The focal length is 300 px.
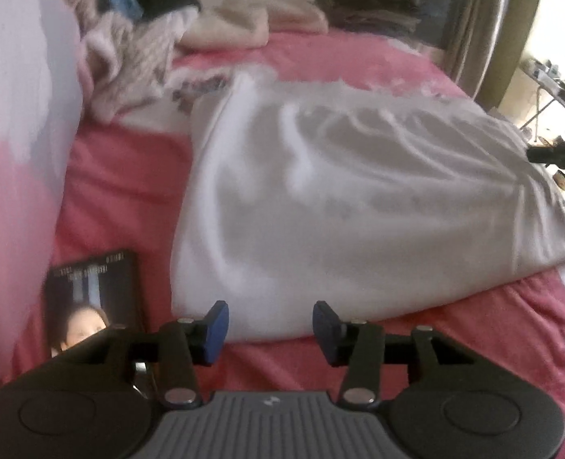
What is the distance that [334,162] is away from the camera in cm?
25.9

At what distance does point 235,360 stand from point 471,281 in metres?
0.18

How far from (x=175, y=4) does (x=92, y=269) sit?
384mm

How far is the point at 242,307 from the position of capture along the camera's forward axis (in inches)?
6.72

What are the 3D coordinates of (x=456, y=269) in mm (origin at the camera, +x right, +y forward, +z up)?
(131, 199, -29)

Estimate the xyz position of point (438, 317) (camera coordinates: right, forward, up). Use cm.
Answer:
(11.0, 18.7, -6.1)

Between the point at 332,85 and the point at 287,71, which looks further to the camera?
the point at 287,71

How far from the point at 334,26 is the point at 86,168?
666 mm

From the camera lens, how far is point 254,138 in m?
0.27

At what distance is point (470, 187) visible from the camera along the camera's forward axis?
10.03 inches

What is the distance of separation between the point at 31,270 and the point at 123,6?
0.32 metres

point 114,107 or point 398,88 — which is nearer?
point 114,107

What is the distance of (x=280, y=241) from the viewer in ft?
0.65

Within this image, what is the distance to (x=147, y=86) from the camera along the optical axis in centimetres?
29.9

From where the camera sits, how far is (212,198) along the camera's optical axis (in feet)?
0.68

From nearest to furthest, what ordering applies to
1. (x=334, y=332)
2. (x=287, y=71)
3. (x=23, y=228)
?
(x=334, y=332) < (x=23, y=228) < (x=287, y=71)

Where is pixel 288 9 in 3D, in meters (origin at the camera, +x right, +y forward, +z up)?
(0.018, 0.534, 0.479)

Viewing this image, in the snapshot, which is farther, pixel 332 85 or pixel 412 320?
pixel 332 85

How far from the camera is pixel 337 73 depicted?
16.54 inches

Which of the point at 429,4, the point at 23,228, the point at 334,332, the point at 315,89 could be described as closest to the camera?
the point at 334,332

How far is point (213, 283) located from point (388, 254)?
0.12 m

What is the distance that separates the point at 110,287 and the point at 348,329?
15.2 centimetres

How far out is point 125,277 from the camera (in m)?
0.18
